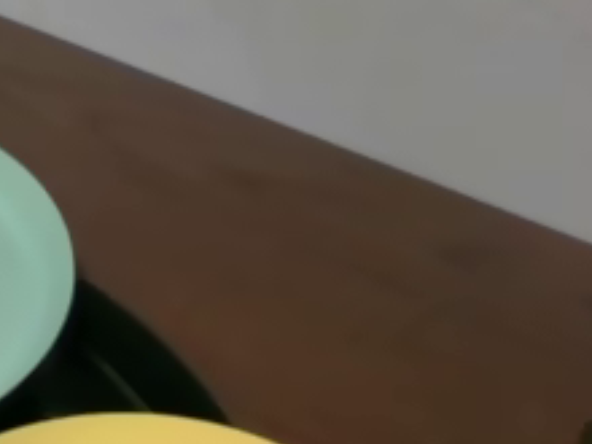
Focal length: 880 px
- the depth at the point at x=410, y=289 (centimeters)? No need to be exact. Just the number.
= 50
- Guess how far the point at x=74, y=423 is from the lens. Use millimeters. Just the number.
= 292
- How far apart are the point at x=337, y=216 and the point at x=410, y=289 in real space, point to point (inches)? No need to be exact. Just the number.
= 3
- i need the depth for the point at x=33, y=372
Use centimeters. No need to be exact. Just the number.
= 31
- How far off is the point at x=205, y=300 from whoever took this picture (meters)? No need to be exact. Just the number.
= 0.43
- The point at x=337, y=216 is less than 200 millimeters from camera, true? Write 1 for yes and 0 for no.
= 0
